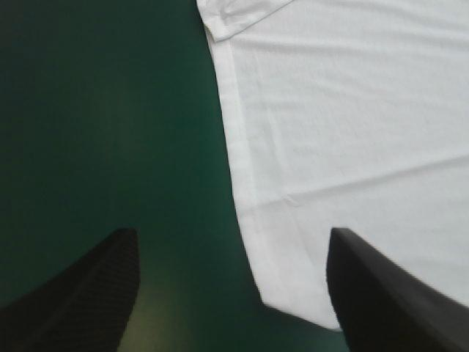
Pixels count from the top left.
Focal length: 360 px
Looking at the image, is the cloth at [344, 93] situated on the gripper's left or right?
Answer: Measured against the claw, the cloth at [344, 93] lies right.
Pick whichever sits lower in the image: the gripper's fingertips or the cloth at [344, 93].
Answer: The gripper's fingertips are lower in the image.
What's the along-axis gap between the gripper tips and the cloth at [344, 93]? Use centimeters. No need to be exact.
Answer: Along the gripper's pointing direction, the cloth at [344, 93] lies ahead of the fingertips by 27cm.
